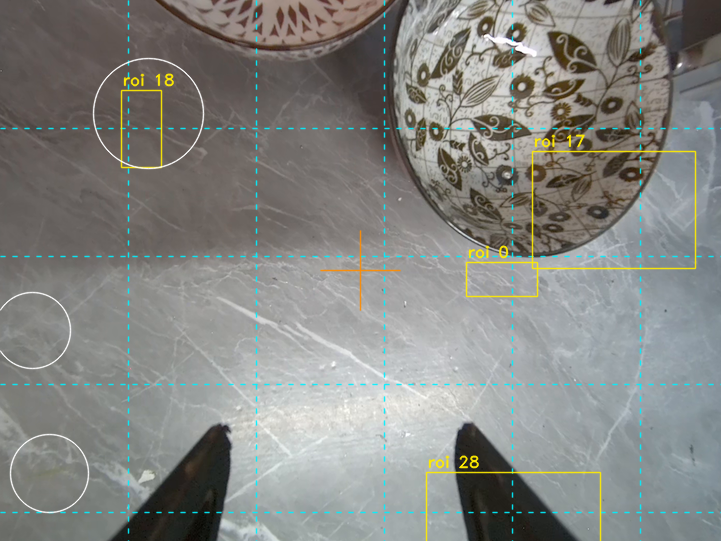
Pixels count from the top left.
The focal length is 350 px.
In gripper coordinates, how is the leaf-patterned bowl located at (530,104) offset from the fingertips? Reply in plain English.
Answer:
Move 94mm to the right, 69mm up and 126mm forward.
